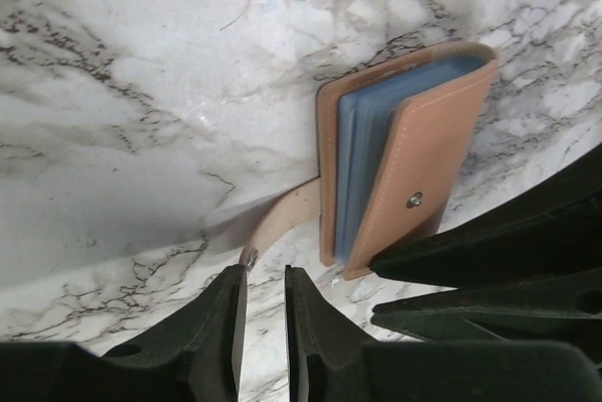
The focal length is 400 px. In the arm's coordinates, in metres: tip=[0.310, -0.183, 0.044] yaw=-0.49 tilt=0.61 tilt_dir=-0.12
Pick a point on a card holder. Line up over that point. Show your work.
Card holder: at (395, 122)
Where the gripper would land: (229, 233)
Gap right in the image ≈ 0.045 m
Gap up in the image ≈ 0.054 m
Image right, in the arm's axes = (cos(yaw), sin(yaw)) = (cos(-0.49), sin(-0.49)) = (0.882, -0.471)
Image up, in the arm's axes = (-sin(yaw), cos(yaw)) = (0.471, 0.882)
Move = gap right × image right + gap up × image up = 0.045 × (0.882, -0.471) + 0.054 × (0.471, 0.882) = (0.065, 0.026) m
New position = tip + move = (0.310, -0.183) + (0.065, 0.026) = (0.375, -0.157) m
Distance to move = √(0.065² + 0.026²) = 0.070 m
Lined up before the move (within 0.02 m)? 0.070 ≥ 0.02, so no
